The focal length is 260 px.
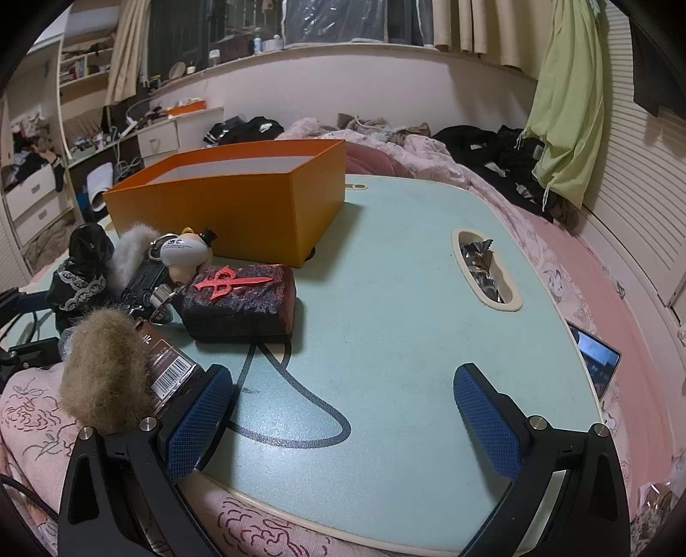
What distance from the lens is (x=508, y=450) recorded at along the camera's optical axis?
57 mm

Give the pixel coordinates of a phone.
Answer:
[593,360]

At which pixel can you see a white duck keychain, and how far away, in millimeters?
(186, 254), 134 millimeters

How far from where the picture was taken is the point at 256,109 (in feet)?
3.98

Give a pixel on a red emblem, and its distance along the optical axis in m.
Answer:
(228, 283), 0.126 m

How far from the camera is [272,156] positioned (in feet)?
0.79

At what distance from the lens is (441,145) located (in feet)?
3.07

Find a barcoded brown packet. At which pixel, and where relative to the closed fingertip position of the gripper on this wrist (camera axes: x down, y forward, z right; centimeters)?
(165, 368), offset (-0.2, -3.5, -8.0)

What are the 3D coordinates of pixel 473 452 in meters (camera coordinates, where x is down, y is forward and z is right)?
(0.068, 0.086, 0.055)

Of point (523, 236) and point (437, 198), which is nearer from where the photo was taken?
point (437, 198)

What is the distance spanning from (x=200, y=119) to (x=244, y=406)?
1643 mm

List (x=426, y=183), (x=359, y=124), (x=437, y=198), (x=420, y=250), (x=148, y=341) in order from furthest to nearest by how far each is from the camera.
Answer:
(x=359, y=124) → (x=426, y=183) → (x=437, y=198) → (x=420, y=250) → (x=148, y=341)

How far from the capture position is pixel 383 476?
0.272ft

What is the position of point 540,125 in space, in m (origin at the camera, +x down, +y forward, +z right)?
(-0.597, 0.611, 0.714)

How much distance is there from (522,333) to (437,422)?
0.08 meters

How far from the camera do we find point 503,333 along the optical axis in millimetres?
136

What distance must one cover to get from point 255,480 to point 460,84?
4.871ft

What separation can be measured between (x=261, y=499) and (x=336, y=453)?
0.04m

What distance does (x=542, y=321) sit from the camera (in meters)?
0.14

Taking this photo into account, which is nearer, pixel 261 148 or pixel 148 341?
pixel 148 341

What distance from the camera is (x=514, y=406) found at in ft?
0.23
